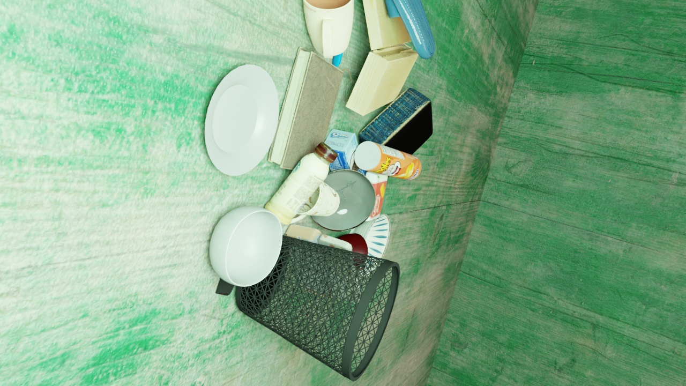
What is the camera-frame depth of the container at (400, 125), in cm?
121.4
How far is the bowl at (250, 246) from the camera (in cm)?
81.6
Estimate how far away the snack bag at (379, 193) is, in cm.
115.8
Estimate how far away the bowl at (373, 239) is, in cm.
130.6
